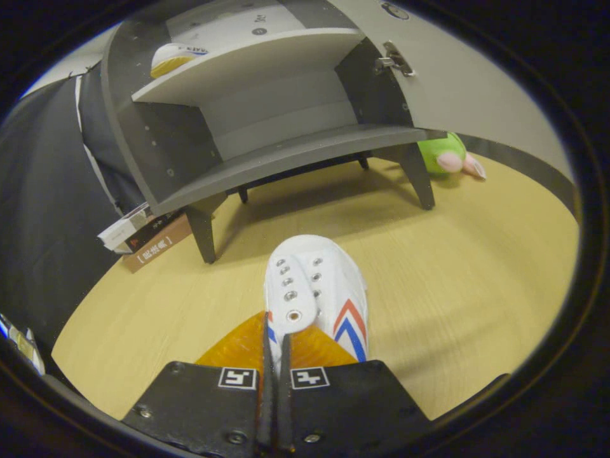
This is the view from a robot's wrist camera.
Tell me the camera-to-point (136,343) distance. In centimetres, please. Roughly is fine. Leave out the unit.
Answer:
15
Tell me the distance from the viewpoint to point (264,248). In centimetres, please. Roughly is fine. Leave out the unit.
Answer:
26
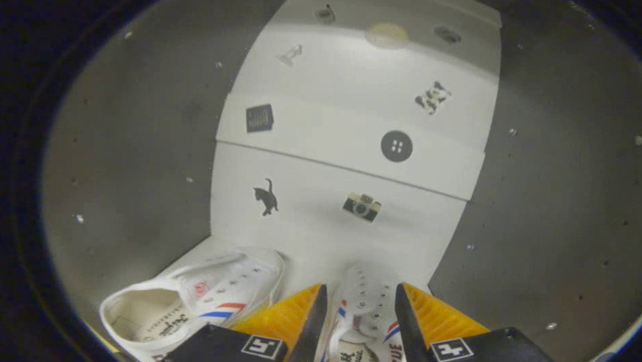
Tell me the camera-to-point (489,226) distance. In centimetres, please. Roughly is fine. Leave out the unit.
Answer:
17
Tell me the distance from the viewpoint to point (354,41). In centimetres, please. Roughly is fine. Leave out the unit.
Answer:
22
